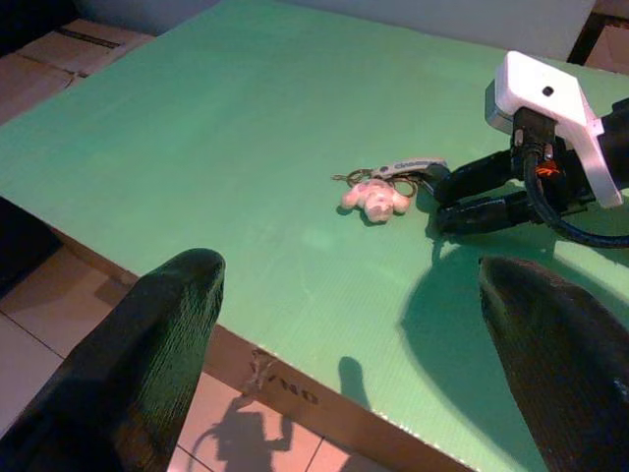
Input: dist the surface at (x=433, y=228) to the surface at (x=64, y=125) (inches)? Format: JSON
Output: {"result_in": 14.7}
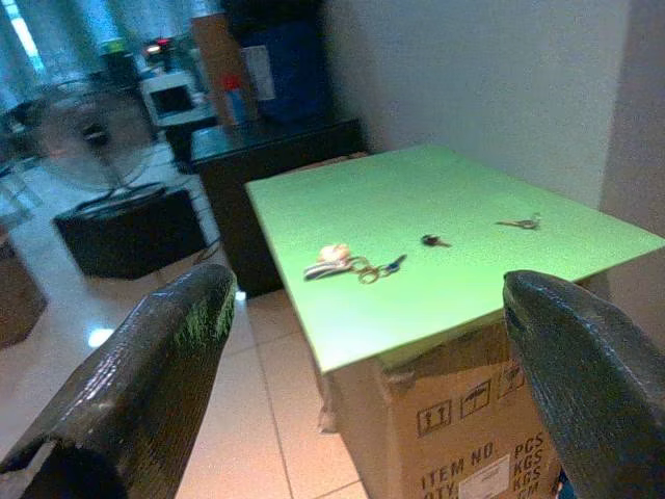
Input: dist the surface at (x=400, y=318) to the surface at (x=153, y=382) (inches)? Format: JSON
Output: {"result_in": 16.9}
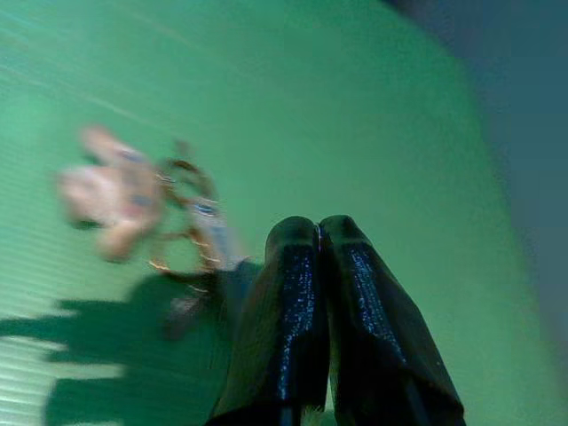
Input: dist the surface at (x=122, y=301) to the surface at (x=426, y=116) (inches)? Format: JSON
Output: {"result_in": 11.1}
